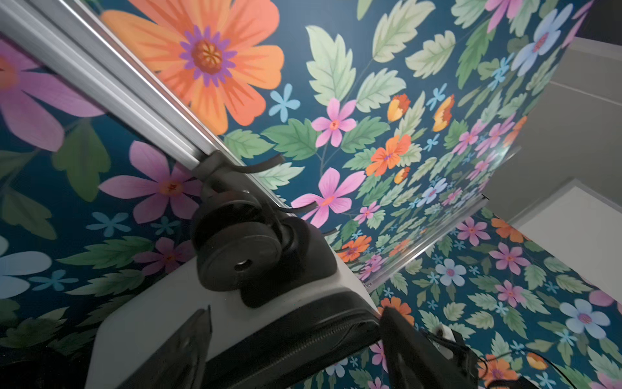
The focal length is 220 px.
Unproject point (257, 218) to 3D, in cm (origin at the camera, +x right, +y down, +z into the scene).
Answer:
(-3.3, 1.6, 17.2)

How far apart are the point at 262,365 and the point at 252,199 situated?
102mm

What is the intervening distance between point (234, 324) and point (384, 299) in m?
0.80

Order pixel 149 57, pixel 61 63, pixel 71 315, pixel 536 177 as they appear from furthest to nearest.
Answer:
pixel 536 177 > pixel 71 315 > pixel 149 57 > pixel 61 63

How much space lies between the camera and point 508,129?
0.49m

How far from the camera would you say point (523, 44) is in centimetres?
31.4

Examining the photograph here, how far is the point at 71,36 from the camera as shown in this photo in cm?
11.2

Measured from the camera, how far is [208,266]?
0.447ft

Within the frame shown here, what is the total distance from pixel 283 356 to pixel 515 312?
87.3 cm

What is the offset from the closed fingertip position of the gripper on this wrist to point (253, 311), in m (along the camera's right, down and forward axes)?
(-0.032, 0.026, 0.061)

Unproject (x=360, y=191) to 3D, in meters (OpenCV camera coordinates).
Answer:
(0.110, -0.009, 0.385)

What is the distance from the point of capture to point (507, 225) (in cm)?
74.4

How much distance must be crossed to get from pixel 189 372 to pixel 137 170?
0.589ft

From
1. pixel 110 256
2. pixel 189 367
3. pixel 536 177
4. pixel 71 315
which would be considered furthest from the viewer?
pixel 536 177

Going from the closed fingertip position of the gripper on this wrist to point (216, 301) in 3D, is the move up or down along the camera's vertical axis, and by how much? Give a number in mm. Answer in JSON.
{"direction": "down", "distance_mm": 28}

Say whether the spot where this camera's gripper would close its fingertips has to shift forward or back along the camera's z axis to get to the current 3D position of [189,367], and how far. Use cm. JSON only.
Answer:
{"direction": "back", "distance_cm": 1.7}

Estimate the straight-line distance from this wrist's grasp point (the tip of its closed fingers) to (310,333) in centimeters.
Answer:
5.3

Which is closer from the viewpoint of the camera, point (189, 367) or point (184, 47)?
point (189, 367)

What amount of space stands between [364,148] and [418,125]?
9.9cm

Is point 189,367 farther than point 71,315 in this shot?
No

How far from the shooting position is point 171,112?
0.15 metres

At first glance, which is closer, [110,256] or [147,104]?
[147,104]

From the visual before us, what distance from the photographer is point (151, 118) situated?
0.486 ft

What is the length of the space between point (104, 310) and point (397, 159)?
478mm

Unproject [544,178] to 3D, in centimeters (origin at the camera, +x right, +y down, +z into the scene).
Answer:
(91.4, -6.5, 80.4)

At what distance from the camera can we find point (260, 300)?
159 millimetres

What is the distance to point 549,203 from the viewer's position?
765 mm
